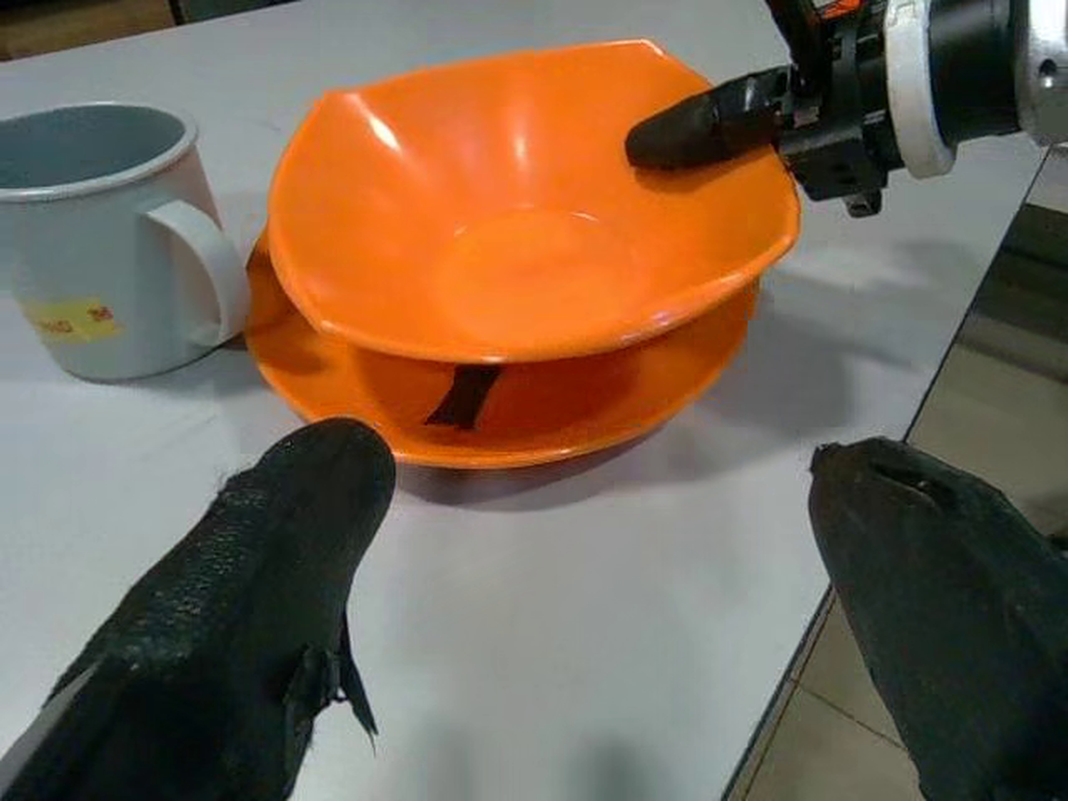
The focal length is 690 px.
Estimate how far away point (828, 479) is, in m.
0.095
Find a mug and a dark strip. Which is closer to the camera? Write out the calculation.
Mug: at (100, 234), depth ≈ 22.8 cm
Dark strip: at (463, 396), depth ≈ 25.6 cm
Compare the depths: 22.8 < 25.6
Closer to the camera: mug
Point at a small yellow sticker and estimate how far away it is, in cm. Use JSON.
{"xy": [72, 316], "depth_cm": 24.9}
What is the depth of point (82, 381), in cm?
27.6
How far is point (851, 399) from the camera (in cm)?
26.5
